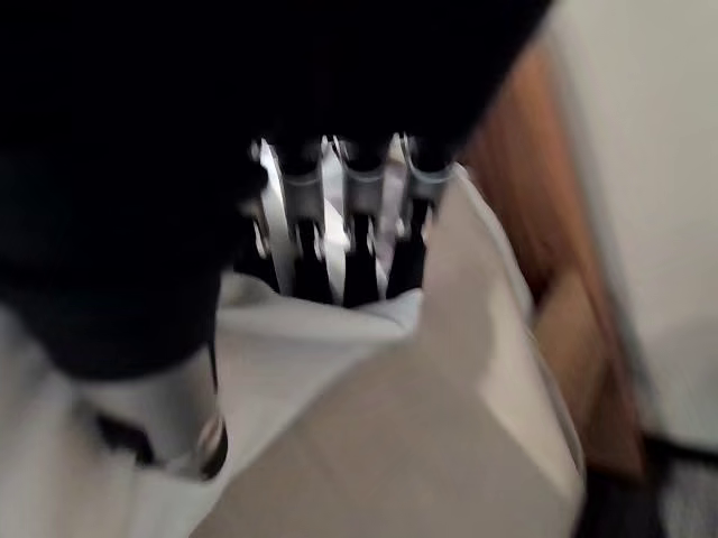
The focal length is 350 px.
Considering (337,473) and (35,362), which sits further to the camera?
(337,473)

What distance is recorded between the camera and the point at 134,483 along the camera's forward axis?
9.8cm

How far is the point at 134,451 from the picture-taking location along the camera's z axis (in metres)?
0.092

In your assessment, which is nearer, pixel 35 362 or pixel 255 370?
pixel 35 362

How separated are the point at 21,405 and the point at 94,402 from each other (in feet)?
0.080

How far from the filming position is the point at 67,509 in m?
0.086

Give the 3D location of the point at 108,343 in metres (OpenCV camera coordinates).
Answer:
(-0.044, 0.011, 0.067)

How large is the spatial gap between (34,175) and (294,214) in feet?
0.359

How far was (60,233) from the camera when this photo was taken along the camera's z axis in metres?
0.052

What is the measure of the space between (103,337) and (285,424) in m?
0.087

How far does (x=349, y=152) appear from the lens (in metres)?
0.131

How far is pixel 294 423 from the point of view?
5.81 inches

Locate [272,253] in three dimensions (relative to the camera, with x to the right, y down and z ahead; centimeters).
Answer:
(-3.2, -1.5, 16.0)

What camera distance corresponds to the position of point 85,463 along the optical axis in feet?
0.300

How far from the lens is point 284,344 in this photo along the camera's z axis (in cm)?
12.9

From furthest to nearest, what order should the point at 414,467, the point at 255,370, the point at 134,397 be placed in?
1. the point at 414,467
2. the point at 255,370
3. the point at 134,397

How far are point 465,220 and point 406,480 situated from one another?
159mm

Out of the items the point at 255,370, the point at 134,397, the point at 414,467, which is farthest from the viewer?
the point at 414,467

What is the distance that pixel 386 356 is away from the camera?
180mm

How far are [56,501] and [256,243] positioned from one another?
0.102 metres

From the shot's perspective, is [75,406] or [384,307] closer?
[75,406]

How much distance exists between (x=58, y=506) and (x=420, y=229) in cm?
13.9

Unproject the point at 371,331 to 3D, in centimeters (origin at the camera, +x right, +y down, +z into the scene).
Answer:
(1.2, 1.8, 13.8)
